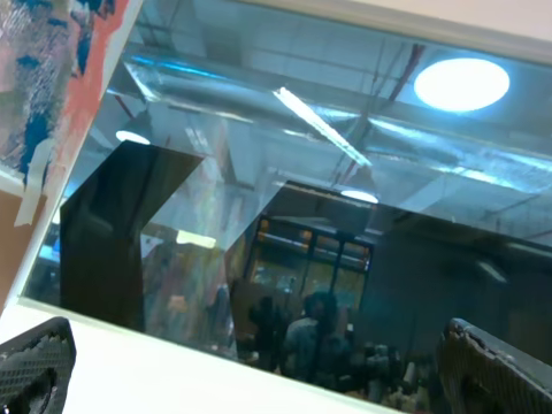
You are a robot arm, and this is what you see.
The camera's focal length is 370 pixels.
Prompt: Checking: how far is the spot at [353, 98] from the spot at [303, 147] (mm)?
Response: 204 millimetres

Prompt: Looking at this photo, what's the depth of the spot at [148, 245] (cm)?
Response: 88.2 centimetres

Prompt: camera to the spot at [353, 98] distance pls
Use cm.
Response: 103.1 centimetres

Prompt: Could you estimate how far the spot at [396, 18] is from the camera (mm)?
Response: 1003 millimetres

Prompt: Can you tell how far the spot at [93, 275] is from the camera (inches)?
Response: 33.7 inches

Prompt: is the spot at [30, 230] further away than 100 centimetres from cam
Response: no

